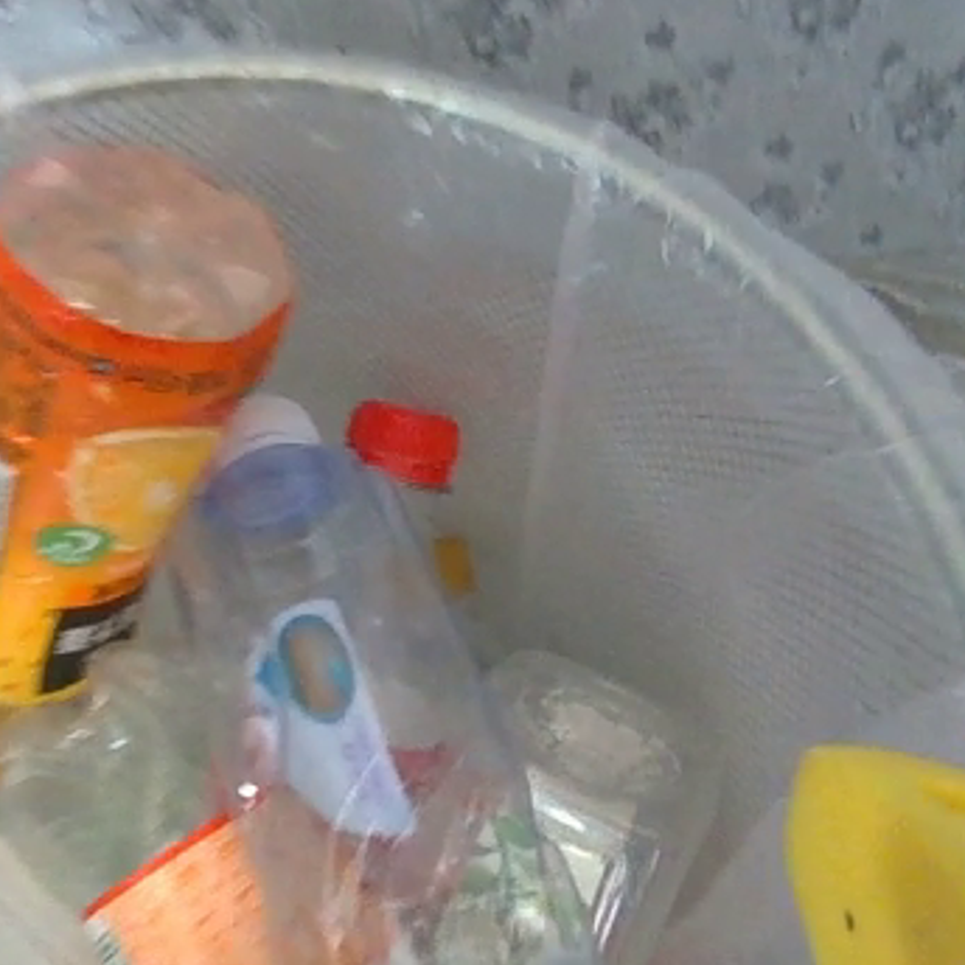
[request] If the blue-white label were slid to the red cap located at 408,441, which way would it move in the image, down or up?
1) down
2) up
[reply] 2
[request] In terms of width, is the red cap located at 408,441 larger than 3 cm?
1) Yes
2) No
[reply] 2
[request] Tell me: right or left, which way does the blue-white label have to move to be centred across the width of the photo?
1) left
2) right
[reply] 2
